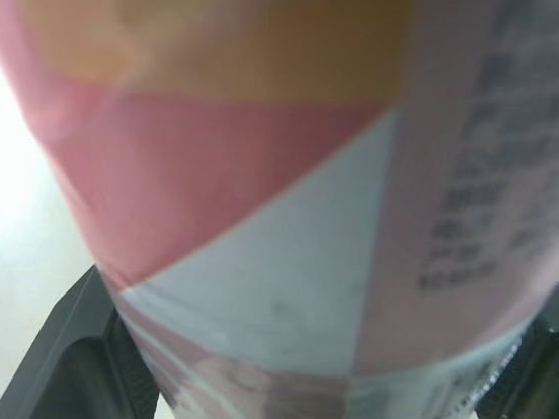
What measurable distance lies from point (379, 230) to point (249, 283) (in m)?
0.018

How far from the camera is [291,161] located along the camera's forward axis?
1.77 inches

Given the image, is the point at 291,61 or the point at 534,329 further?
the point at 534,329

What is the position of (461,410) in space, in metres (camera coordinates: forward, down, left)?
(0.066, 0.033, -0.029)

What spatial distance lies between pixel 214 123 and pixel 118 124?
0.013 m

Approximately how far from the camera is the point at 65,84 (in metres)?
0.049

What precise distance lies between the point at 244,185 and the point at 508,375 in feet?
0.175

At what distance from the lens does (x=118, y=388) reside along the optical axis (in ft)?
0.209

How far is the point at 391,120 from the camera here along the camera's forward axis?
1.70 inches

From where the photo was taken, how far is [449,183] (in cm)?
4.7

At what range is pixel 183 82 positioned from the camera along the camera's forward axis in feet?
0.142

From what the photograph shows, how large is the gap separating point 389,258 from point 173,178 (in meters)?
0.028

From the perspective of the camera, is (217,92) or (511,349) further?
(511,349)

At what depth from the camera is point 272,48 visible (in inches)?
1.59

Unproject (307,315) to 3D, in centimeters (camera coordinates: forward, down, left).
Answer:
(5.3, 1.4, -0.4)

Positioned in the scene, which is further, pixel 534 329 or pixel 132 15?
pixel 534 329

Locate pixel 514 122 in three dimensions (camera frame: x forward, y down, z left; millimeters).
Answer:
(46, -10, -27)

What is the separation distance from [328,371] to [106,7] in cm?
5.4

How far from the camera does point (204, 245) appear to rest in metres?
0.051

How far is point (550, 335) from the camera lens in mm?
61
